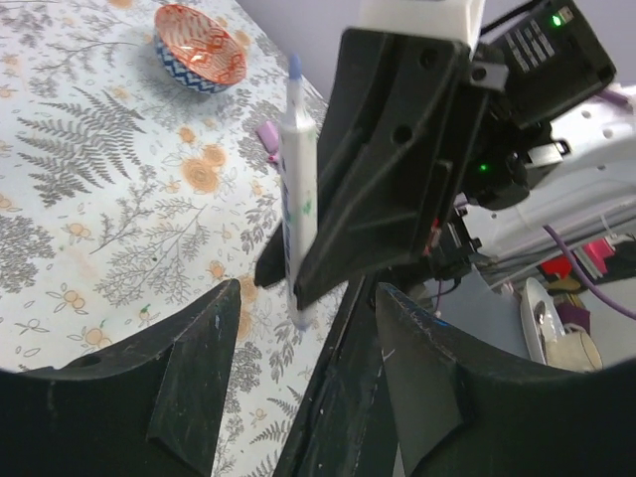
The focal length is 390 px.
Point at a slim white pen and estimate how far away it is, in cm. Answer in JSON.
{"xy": [296, 128], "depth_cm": 12.0}
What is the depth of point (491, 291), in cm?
83.7
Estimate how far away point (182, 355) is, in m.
0.083
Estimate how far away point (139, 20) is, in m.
0.493
